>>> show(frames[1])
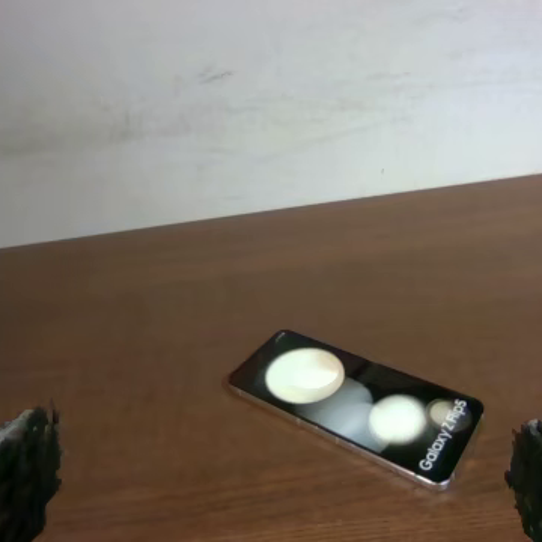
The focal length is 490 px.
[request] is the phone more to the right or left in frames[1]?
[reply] Right
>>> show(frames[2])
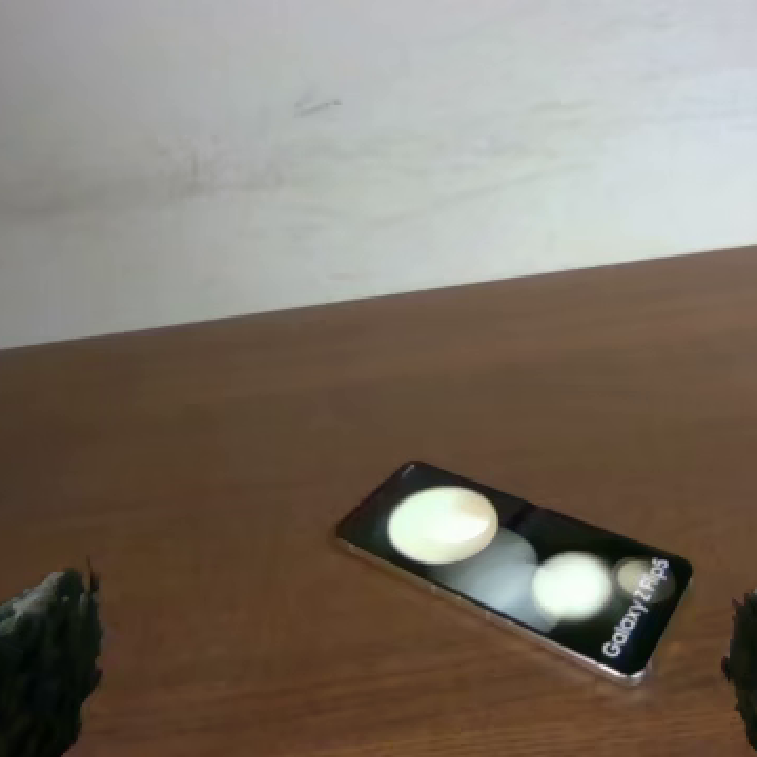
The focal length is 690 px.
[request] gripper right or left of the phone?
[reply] Left
